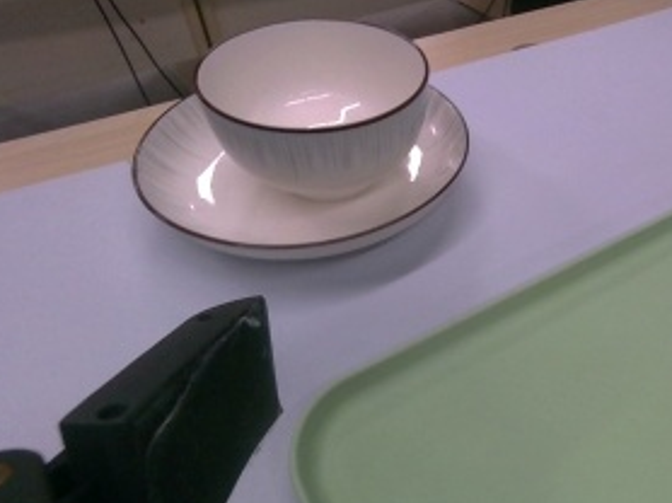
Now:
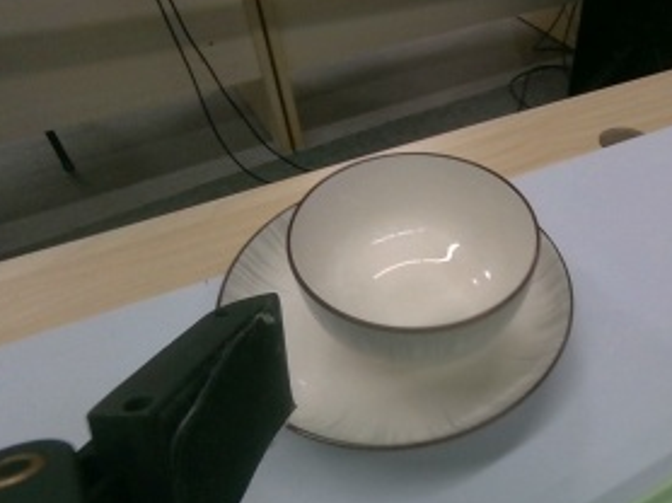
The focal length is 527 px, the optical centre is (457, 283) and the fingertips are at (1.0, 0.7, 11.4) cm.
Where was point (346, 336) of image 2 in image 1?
[251, 148]
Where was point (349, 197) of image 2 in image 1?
[255, 56]
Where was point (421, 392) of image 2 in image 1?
[333, 223]
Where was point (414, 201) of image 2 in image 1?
[318, 64]
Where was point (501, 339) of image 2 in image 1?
[406, 184]
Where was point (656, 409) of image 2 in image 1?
[546, 233]
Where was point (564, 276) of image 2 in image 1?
[461, 125]
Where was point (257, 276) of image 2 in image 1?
[178, 145]
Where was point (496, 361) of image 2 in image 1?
[402, 197]
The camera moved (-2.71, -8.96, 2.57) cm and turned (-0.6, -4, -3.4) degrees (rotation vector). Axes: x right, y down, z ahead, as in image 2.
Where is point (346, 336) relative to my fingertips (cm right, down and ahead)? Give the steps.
Same point in image 1: (251, 148)
Lens distortion: small
With the camera's turn undone = (251, 148) rotated by (0.6, 4, 3.4) degrees = (300, 135)
Disparity in y = 135 − 336 = -201 px
Pixels from centre = 135 − 283 = -148 px
Depth = (focal length × move down − pixels from centre × move ahead) / disparity = (527 × (-8.96) − (-148) × 2.57) / (-201) = (-4721.92 − (-380.36)) / (-201) = -4341.56 / (-201) = 21.6 cm
Right of the camera = (x − centre x) × depth / focal length = (346 − 457) × 21.6 / 527 = -4.5 cm
Down from the camera = (y − centre y) × depth / focal length = (336 − 283) × 21.6 / 527 = 2.2 cm
Offset = (right, down, depth) − fingertips = (-4.5, 2.2, 21.6) − (1.0, 0.7, 11.4) = (-5.5, 1.5, 10.2) cm
Between the fingers? no
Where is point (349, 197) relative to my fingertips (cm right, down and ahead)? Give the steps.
Same point in image 1: (255, 56)
Lens distortion: small
With the camera's turn undone = (255, 56) rotated by (0.6, 4, 3.4) degrees = (309, 44)
Disparity in y = 44 − 197 = -153 px
Pixels from centre = 44 − 283 = -239 px
Depth = (focal length × move down − pixels from centre × move ahead) / disparity = (527 × (-8.96) − (-239) × 2.57) / (-153) = (-4721.92 − (-614.23)) / (-153) = -4107.69 / (-153) = 26.8 cm
Right of the camera = (x − centre x) × depth / focal length = (349 − 457) × 26.8 / 527 = -5.5 cm
Down from the camera = (y − centre y) × depth / focal length = (197 − 283) × 26.8 / 527 = -4.4 cm
Offset = (right, down, depth) − fingertips = (-5.5, -4.4, 26.8) − (1.0, 0.7, 11.4) = (-6.5, -5.1, 15.4) cm
Between the fingers? no
